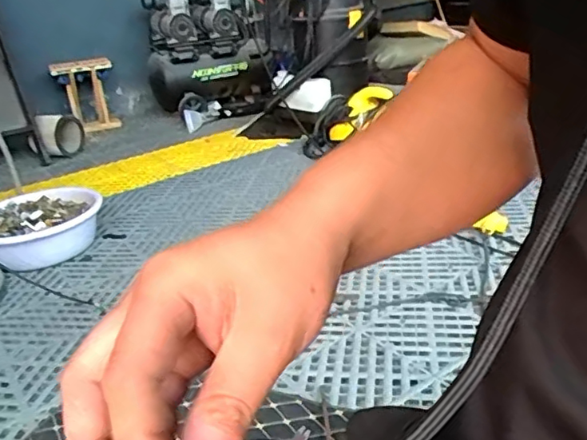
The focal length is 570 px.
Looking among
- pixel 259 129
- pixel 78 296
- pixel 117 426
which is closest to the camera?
pixel 117 426

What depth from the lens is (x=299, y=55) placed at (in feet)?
8.236

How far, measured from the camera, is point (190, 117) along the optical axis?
112.63 inches

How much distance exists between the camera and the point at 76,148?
107.72 inches

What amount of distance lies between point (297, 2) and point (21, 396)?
2.021 m

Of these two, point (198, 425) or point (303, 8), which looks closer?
point (198, 425)

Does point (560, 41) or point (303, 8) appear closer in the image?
point (560, 41)

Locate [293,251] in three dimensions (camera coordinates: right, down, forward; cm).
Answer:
(0.0, 1.3, 24.4)

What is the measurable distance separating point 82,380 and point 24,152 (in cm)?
263.0

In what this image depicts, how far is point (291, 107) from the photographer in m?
2.534

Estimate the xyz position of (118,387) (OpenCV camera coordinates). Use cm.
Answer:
(-6.0, 5.8, 19.4)

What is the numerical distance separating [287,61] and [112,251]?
1.365 m

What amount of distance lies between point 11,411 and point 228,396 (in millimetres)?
994

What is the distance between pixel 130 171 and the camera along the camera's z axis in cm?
240.7

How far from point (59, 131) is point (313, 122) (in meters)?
1.193

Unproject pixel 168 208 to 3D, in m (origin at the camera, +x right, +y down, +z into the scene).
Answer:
(-0.422, -0.040, 1.913)

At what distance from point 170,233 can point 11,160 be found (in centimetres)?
121.2

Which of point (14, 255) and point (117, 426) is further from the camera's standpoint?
point (14, 255)

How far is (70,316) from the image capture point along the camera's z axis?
1331 millimetres

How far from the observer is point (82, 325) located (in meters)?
1.310

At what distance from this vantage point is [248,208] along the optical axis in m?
1.886

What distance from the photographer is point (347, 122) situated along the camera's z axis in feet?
6.953

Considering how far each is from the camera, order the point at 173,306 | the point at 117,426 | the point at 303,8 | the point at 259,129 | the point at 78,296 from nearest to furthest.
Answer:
the point at 117,426 < the point at 173,306 < the point at 78,296 < the point at 303,8 < the point at 259,129
